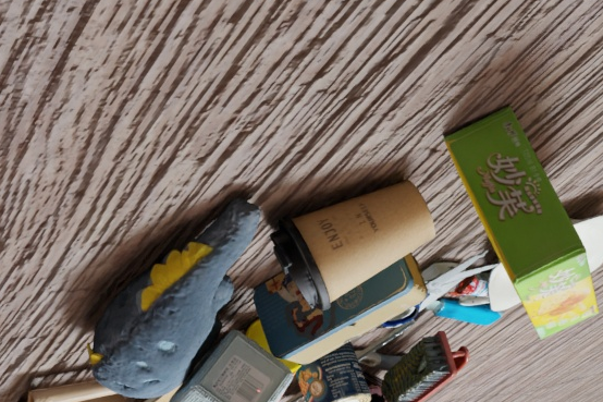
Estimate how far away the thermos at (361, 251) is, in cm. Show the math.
Edges: (285, 277), (418, 190)
True size across the line of sight ≈ 14.6 cm
Apparent size = sqrt((418 - 285)^2 + (277 - 190)^2) = 159 px
Focal length ≈ 1000 px
Depth = focal length * true size / apparent size = 1000 * 14.6 / 159 = 91.8 cm
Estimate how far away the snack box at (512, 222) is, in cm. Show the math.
Edges: (475, 120), (576, 323)
True size across the line of sight ≈ 21.5 cm
Apparent size = sqrt((576 - 475)^2 + (323 - 120)^2) = 227 px
Depth = focal length * true size / apparent size = 1000 * 21.5 / 227 = 94.7 cm
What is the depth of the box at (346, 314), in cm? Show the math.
Edges: (250, 338), (413, 256)
True size across the line of sight ≈ 18.5 cm
Apparent size = sqrt((413 - 250)^2 + (338 - 256)^2) = 182 px
Depth = focal length * true size / apparent size = 1000 * 18.5 / 182 = 101.6 cm
